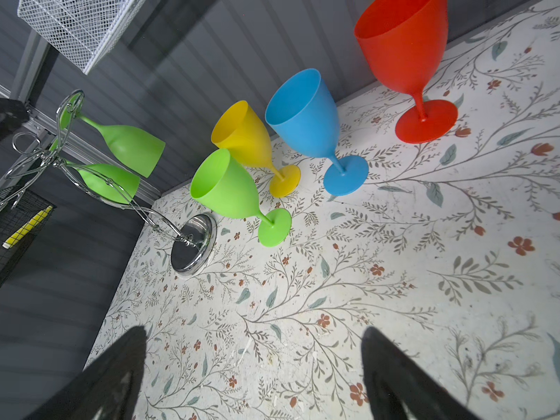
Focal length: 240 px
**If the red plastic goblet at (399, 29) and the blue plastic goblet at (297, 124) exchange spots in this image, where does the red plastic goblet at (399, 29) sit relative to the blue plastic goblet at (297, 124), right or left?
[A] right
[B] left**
[B] left

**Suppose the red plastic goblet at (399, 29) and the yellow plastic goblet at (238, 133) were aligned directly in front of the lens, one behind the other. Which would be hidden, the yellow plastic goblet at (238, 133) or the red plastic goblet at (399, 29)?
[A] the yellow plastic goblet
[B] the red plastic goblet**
[A] the yellow plastic goblet

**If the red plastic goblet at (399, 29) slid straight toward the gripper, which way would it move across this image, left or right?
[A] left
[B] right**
[A] left

